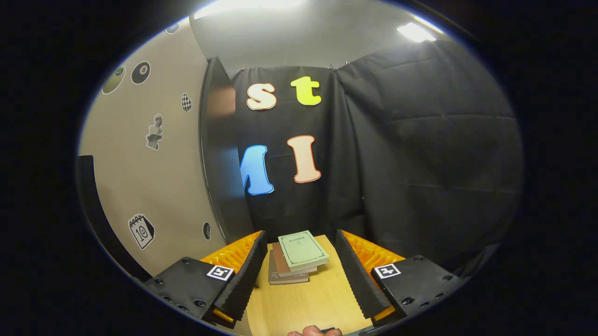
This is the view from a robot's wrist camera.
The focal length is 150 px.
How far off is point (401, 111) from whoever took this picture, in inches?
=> 21 inches
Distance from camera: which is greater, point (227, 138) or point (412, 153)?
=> Point (412, 153)
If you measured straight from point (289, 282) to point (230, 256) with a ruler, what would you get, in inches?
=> 21 inches
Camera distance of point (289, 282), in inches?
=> 17 inches
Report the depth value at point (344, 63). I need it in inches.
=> 36 inches
